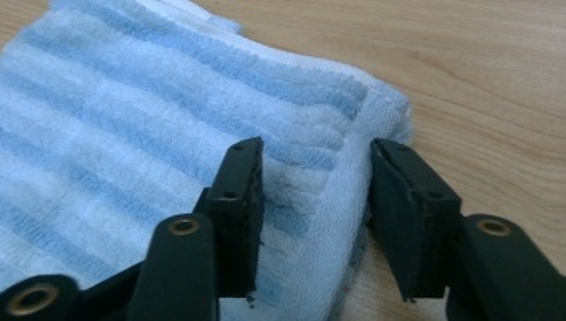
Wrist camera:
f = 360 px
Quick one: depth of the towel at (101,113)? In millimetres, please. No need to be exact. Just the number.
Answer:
116
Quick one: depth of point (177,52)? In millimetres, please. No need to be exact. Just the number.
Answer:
123
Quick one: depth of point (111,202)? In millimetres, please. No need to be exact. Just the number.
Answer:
103
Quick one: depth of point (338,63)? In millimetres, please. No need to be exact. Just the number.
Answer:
109
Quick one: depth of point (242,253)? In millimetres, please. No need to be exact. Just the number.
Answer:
70
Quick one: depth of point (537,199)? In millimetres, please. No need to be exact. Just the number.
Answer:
105
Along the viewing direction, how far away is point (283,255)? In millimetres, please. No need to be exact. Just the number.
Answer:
84
